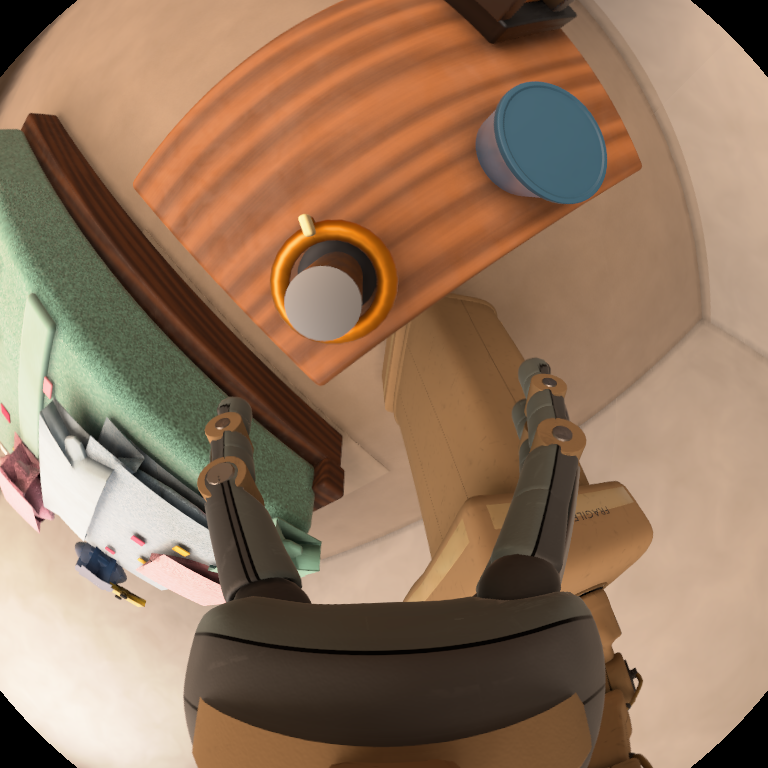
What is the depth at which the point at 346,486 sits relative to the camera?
161.7cm

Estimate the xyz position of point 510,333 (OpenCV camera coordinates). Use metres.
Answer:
(0.555, -0.221, 1.206)

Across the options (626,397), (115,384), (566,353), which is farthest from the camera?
(626,397)

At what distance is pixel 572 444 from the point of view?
64 mm

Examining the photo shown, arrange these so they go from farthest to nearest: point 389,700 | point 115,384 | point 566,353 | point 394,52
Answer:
point 566,353 > point 115,384 > point 394,52 > point 389,700

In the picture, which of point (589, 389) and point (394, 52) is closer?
point (394, 52)

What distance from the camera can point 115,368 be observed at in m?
0.597

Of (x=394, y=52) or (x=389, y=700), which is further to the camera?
(x=394, y=52)

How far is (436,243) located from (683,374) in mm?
1966

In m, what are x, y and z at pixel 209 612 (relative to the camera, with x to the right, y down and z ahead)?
(-0.031, 0.041, 0.035)

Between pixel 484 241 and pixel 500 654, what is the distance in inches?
13.97

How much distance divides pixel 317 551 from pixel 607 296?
166.8 cm

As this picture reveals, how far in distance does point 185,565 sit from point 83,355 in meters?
0.872

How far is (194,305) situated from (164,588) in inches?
65.07

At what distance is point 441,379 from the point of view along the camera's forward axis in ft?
2.104

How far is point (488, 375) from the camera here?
1.919 ft

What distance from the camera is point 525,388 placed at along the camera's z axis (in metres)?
0.101

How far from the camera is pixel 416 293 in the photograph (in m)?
0.330

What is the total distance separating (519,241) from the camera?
0.301m

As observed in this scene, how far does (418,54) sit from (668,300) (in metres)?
1.906

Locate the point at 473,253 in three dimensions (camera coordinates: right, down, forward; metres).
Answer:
(0.103, -0.150, 0.308)

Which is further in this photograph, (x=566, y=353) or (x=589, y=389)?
(x=589, y=389)

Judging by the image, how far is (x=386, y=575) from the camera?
1669 mm
